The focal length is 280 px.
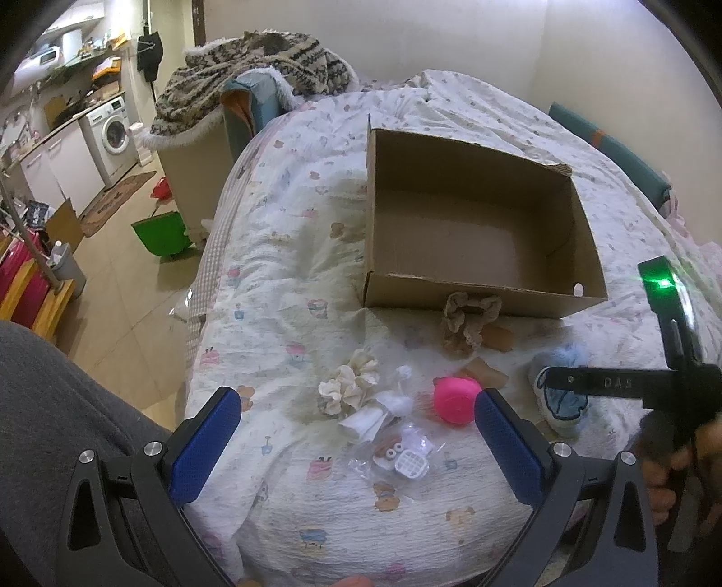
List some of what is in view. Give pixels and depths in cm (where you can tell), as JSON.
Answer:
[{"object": "clear plastic packet", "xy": [402, 456]}, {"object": "open cardboard box", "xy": [474, 217], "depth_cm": 35.8}, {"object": "cream scrunchie", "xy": [350, 384], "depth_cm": 21.9}, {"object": "pink ball", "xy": [457, 400], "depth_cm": 21.3}, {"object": "beige scrunchie", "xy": [469, 323], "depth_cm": 25.7}]

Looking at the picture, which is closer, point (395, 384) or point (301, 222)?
point (395, 384)

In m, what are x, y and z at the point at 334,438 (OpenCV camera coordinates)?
(-0.020, 0.111, 0.217)

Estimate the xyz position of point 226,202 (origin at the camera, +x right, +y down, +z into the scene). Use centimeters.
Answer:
(-22.4, -17.8, 41.5)

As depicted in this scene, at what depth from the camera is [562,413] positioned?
181 millimetres

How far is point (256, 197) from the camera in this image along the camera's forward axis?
374 millimetres

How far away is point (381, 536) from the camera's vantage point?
0.505 ft

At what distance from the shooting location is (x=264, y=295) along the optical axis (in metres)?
0.286

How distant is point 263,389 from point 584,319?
427mm

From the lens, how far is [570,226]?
0.287 meters

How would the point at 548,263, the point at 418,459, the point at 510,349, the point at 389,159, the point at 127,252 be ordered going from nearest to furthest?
the point at 418,459, the point at 510,349, the point at 389,159, the point at 548,263, the point at 127,252

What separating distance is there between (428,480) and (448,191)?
354 millimetres

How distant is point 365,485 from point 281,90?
0.795 m

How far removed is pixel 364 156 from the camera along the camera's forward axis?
0.541 metres

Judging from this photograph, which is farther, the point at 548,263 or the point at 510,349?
the point at 548,263

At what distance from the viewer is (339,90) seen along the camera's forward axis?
33.22 inches

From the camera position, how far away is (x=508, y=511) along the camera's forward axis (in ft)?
0.504

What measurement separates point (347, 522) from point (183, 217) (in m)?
1.097
